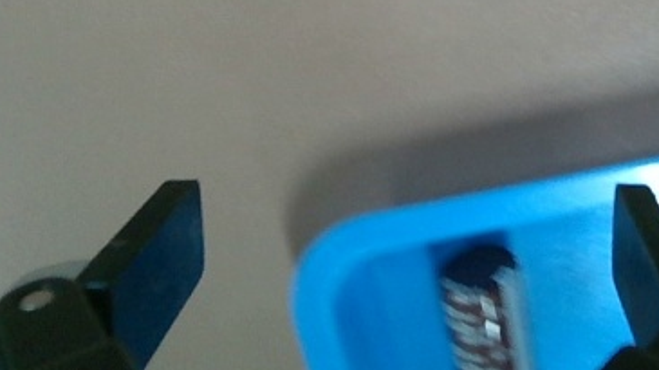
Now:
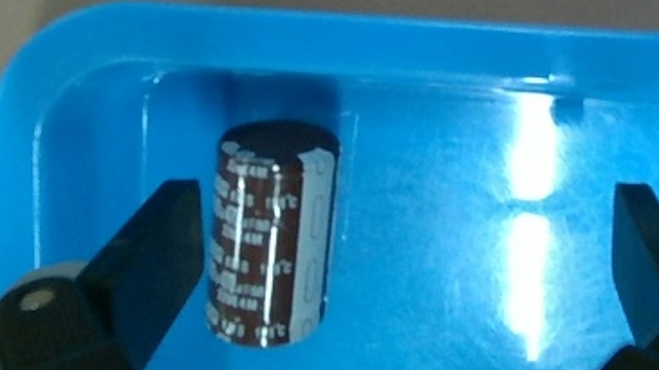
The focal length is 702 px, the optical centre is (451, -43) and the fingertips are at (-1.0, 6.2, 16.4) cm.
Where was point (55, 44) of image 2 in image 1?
[313, 259]
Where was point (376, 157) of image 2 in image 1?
[544, 263]
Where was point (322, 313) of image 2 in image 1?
out of view
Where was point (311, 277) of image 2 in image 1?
[530, 355]
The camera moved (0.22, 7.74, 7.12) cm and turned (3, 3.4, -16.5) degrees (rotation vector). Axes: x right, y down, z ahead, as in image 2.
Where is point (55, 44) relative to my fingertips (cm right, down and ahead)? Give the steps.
In image 1: (313, 259)
Lens distortion: small
With the camera's turn undone = (313, 259) rotated by (-3, -3.4, 16.5) degrees = (177, 248)
Parallax in y = 248 − 44 = 204 px
Pixels from centre = 248 − (-43) = 291 px
Depth = (focal length × move down − pixels from centre × move ahead) ÷ parallax = (702 × 7.74 − 291 × 7.12) ÷ 204 = (5433.48 − 2071.92) ÷ 204 = 3361.56 ÷ 204 = 16.5 cm
Right of the camera = (x − centre x) × depth ÷ focal length = (55 − 451) × 16.5 ÷ 702 = -9.3 cm
Down from the camera = (y − centre y) × depth ÷ focal length = (44 − (-43)) × 16.5 ÷ 702 = 2.0 cm
Offset = (right, down, depth) − fingertips = (-9.3, 2.0, 16.5) − (-1.0, 6.2, 16.4) = (-8.3, -4.2, 0.1) cm
Is that point where the fingertips would close? no
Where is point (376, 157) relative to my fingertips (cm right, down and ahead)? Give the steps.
In image 1: (544, 263)
Lens distortion: small
With the camera's turn undone = (544, 263) rotated by (-3, -3.4, 16.5) degrees = (406, 315)
Parallax in y = 315 − 157 = 158 px
Pixels from centre = 315 − (-43) = 358 px
Depth = (focal length × move down − pixels from centre × move ahead) ÷ parallax = (702 × 7.74 − 358 × 7.12) ÷ 158 = (5433.48 − 2548.96) ÷ 158 = 2884.52 ÷ 158 = 18.3 cm
Right of the camera = (x − centre x) × depth ÷ focal length = (376 − 451) × 18.3 ÷ 702 = -2.0 cm
Down from the camera = (y − centre y) × depth ÷ focal length = (157 − (-43)) × 18.3 ÷ 702 = 5.2 cm
Offset = (right, down, depth) − fingertips = (-2.0, 5.2, 18.3) − (-1.0, 6.2, 16.4) = (-1.0, -1.0, 1.9) cm
Is that point where the fingertips would close? no
